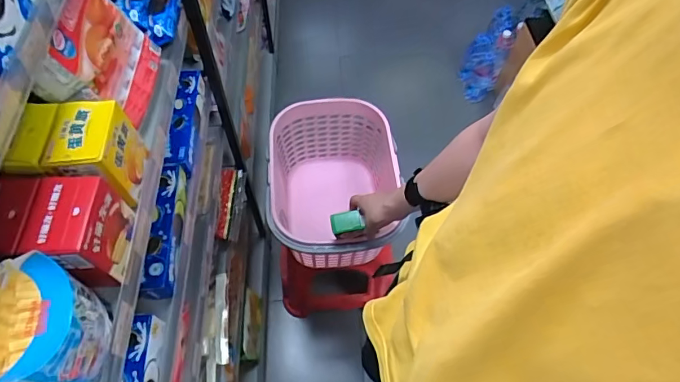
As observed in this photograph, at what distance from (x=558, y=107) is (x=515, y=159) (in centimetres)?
4.6

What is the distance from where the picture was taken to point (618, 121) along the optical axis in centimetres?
24.6

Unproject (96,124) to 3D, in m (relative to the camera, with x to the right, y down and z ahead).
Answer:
(-0.270, -0.073, 0.492)

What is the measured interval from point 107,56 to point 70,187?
19.0 centimetres

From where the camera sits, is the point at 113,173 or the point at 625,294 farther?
the point at 113,173

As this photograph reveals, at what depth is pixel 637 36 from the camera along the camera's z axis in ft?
0.829

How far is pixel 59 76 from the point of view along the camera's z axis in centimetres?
49.2

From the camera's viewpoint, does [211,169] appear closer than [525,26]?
Yes

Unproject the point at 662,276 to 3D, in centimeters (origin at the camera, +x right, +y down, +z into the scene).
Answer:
(15.5, 4.1, 21.3)

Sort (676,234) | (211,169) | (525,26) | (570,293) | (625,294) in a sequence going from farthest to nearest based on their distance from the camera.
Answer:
(525,26) > (211,169) > (570,293) > (625,294) > (676,234)

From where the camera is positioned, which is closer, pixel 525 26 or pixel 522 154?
pixel 522 154

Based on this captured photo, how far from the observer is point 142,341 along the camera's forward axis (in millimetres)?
605

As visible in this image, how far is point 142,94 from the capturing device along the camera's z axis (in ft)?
2.009

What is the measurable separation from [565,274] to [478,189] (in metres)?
0.126

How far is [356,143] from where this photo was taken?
4.170ft

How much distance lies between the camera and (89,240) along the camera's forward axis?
44.5 centimetres

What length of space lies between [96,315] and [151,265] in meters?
0.212

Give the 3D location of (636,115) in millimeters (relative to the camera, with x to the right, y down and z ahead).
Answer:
(158, -40, 236)

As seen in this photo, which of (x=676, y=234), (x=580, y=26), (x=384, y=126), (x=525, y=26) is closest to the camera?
(x=676, y=234)

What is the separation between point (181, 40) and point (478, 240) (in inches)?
24.41

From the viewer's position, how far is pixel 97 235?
0.455m

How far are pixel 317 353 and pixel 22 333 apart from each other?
1415 millimetres

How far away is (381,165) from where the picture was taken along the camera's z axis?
49.25 inches
